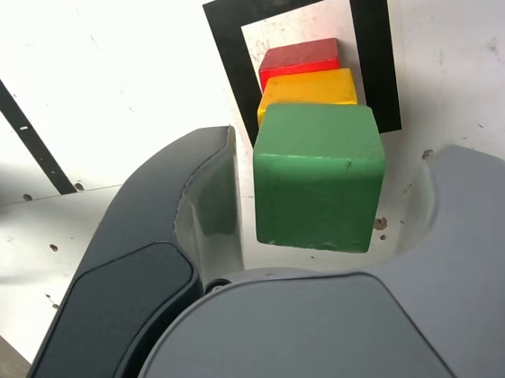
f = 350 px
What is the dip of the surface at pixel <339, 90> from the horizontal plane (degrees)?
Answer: 90
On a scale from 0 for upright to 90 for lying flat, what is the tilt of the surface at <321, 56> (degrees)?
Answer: 2
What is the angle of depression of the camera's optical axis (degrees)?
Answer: 52
